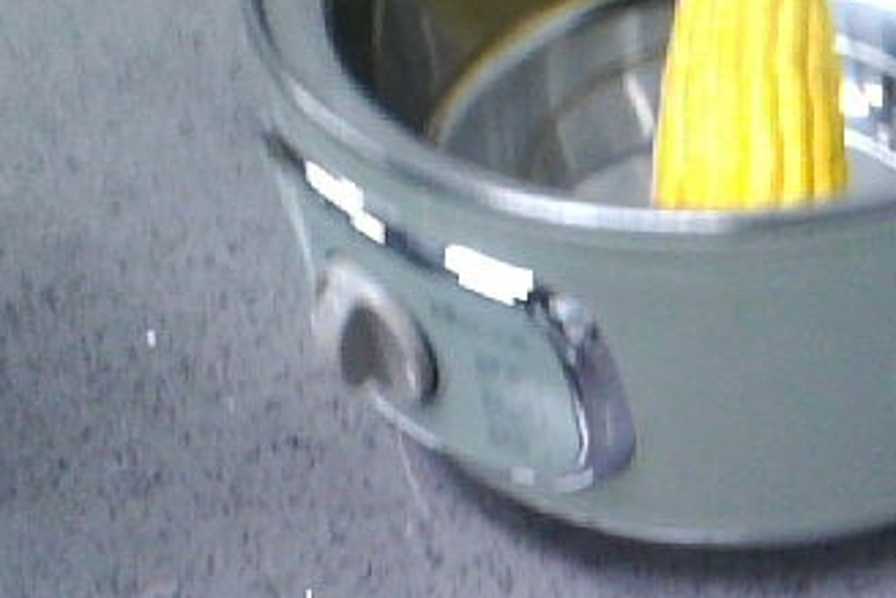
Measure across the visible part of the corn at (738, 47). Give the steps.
True size ≈ 4.4 cm
Edge pixels: (670, 47), (831, 47)
Apparent size = 831 - 670 = 161 px
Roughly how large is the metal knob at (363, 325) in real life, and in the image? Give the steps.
True size ≈ 3.7 cm
Edge pixels: (325, 266), (414, 403)
Apparent size = sqrt((414 - 325)^2 + (403 - 266)^2) = 163 px
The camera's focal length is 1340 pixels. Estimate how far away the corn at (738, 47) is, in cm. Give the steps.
Depth = focal length * true size / apparent size = 1340 * 4.4 / 161 = 36.6 cm
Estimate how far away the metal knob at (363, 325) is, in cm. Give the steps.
Depth = focal length * true size / apparent size = 1340 * 3.7 / 163 = 30.4 cm
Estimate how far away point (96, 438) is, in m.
0.419
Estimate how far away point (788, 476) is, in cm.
31.8
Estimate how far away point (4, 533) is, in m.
0.401
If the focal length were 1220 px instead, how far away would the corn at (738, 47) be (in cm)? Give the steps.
Depth = focal length * true size / apparent size = 1220 * 4.4 / 161 = 33.3 cm
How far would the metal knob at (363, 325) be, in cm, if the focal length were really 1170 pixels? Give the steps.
Depth = focal length * true size / apparent size = 1170 * 3.7 / 163 = 26.6 cm
